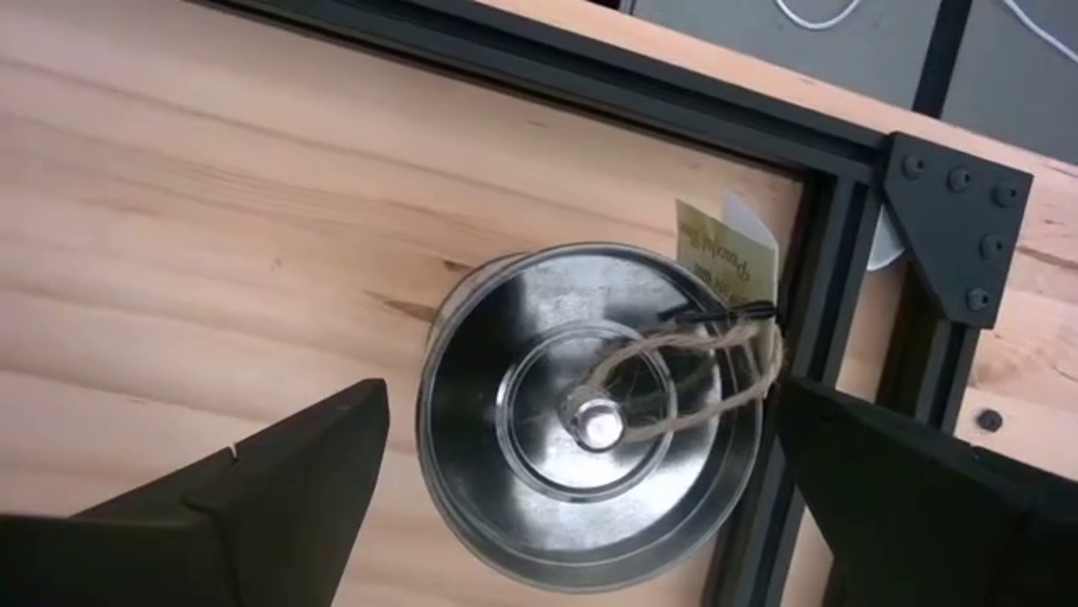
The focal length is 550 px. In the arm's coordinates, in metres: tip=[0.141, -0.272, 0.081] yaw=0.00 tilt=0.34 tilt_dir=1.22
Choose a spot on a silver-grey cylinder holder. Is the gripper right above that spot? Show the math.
Silver-grey cylinder holder: at (592, 413)
Going straight down, the gripper lands at: (580, 393)
Gap right in the picture: about 0.002 m
Gap up in the picture: about -0.004 m
Picture right, in the arm's axes = (cos(yaw), sin(yaw)) = (cos(0.00), sin(0.00)) = (1.000, 0.000)
Picture up, in the arm's axes = (-sin(yaw), cos(yaw)) = (0.000, 1.000)
Move = gap right * picture right + gap up * picture up = 0.002 * (1.000, 0.000) + (-0.004) * (0.000, 1.000) = (0.002, -0.004) m
New position = tip + move = (0.141, -0.272) + (0.002, -0.004) = (0.143, -0.276) m
Length of the move = sqrt(0.002^2 + (-0.004)^2) = 0.004 m
Lined up (within 0.02 m)? 0.004 < 0.02, so yes
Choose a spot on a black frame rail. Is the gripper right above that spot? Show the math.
Black frame rail: at (834, 253)
Going straight down, the gripper lands at: (580, 393)
Gap right in the picture: about 0.110 m
Gap up in the picture: about 0.035 m
Picture right, in the arm's axes = (cos(yaw), sin(yaw)) = (cos(0.00), sin(0.00)) = (1.000, 0.000)
Picture up, in the arm's axes = (-sin(yaw), cos(yaw)) = (0.000, 1.000)
Move = gap right * picture right + gap up * picture up = 0.110 * (1.000, 0.000) + 0.035 * (0.000, 1.000) = (0.110, 0.035) m
New position = tip + move = (0.141, -0.272) + (0.110, 0.035) = (0.251, -0.237) m
Length of the move = sqrt(0.110^2 + 0.035^2) = 0.115 m
Lined up (within 0.02 m)? 0.115 >= 0.02, so no
